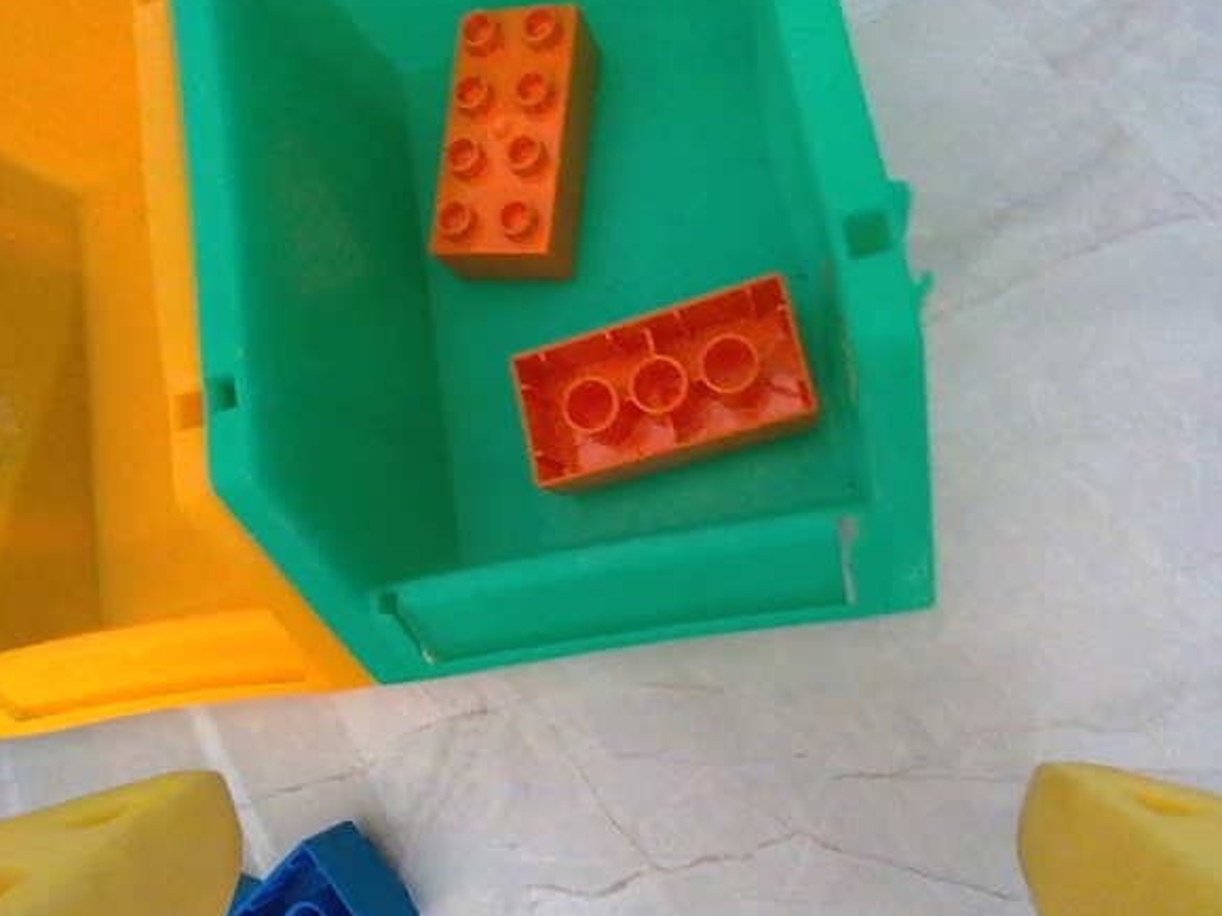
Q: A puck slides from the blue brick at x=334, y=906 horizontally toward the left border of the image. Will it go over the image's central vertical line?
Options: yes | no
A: no
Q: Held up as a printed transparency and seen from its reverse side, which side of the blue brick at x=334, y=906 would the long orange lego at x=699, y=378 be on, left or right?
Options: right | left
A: left
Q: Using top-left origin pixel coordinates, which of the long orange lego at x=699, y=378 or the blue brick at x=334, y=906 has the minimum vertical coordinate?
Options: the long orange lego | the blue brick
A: the long orange lego
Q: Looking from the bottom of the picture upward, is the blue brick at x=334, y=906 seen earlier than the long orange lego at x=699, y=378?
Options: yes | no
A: yes
